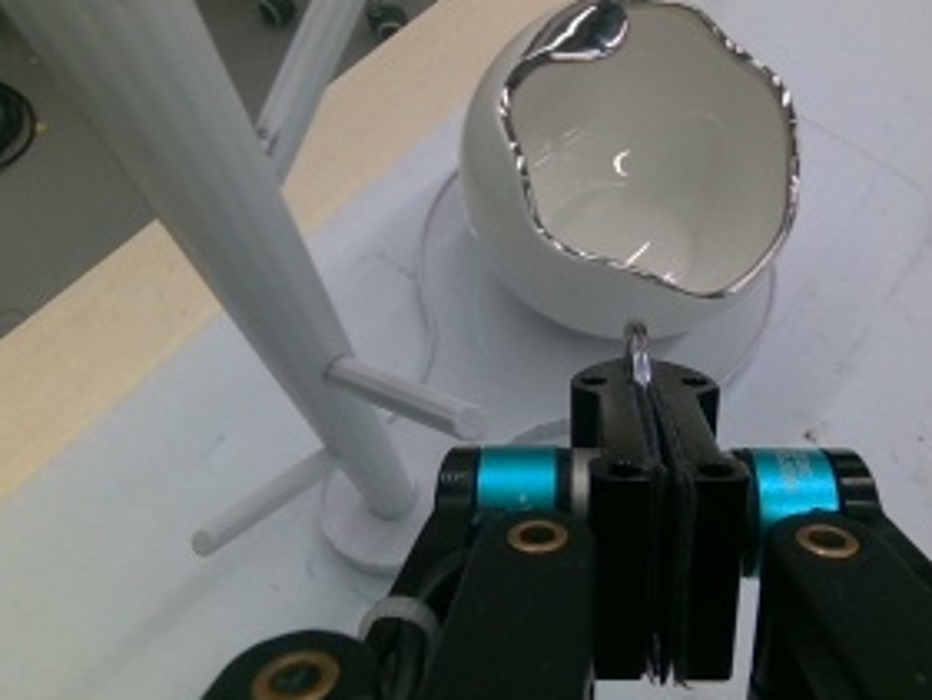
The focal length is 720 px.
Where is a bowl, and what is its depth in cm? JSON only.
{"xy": [631, 164], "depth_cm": 32.8}
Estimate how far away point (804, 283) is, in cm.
35.5
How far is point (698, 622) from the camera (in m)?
0.08
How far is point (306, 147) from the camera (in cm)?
38.8
